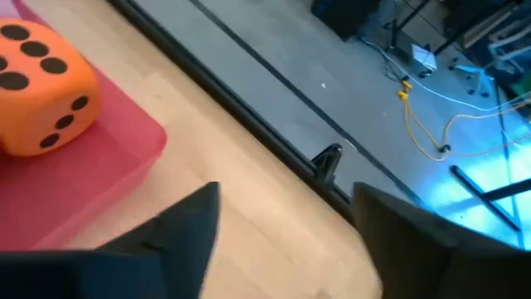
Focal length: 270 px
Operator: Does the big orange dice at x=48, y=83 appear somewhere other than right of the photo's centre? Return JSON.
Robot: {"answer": "yes"}
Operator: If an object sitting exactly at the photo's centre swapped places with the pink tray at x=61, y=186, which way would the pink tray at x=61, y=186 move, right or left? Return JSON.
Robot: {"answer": "right"}
